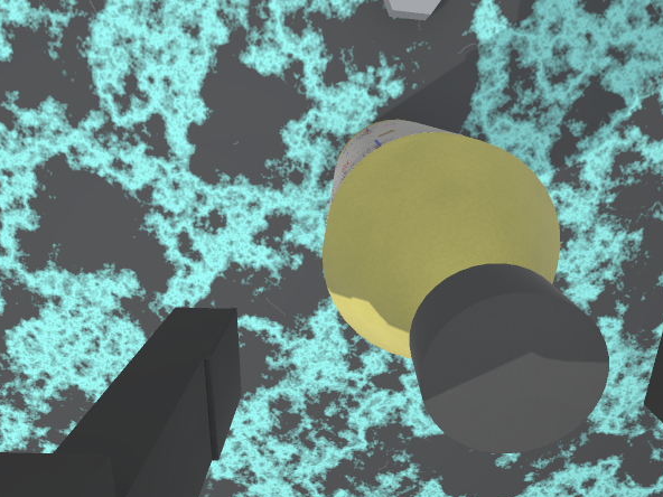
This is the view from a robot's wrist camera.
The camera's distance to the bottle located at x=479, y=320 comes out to 6.9 cm.
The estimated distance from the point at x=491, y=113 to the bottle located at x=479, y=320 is 20.5 cm.
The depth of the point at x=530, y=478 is 32.0 cm.
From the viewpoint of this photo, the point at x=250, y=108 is 24.7 cm away.
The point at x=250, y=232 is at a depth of 26.9 cm.
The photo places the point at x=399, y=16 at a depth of 22.7 cm.
